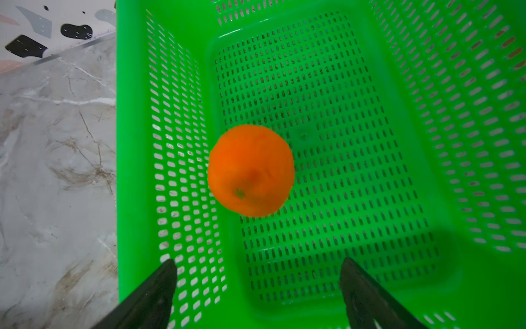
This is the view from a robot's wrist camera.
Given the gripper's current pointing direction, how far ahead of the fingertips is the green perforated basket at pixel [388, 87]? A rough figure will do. About 14 cm, forward only.
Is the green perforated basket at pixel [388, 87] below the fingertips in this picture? No.
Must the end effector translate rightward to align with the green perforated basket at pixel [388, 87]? yes
